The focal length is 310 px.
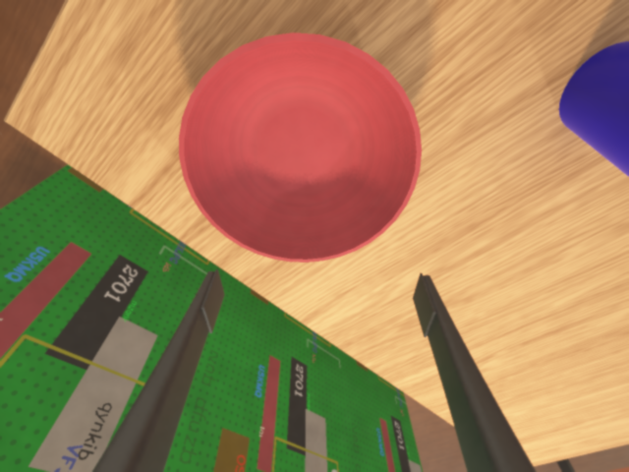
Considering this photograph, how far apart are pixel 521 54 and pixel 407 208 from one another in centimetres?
11.6

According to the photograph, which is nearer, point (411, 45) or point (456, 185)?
point (411, 45)

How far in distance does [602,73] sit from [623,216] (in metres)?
0.147

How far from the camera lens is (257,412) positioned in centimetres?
47.8

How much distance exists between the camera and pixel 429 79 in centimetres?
18.8

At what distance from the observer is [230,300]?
565mm

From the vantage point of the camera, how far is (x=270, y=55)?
0.156 m

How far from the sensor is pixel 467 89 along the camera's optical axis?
0.192 meters

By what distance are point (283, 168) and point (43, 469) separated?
0.343 m

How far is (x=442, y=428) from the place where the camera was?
7.738ft

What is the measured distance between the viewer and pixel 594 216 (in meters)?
0.251

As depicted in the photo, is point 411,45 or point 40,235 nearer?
point 411,45

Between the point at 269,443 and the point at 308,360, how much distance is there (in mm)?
193

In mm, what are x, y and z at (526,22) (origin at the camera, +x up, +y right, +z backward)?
(119, 118, -171)

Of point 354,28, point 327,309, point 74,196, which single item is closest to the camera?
point 354,28

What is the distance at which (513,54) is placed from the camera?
181 mm

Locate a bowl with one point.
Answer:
[300, 147]

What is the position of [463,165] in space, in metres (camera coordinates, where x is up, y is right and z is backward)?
(0.051, 0.108, -0.223)
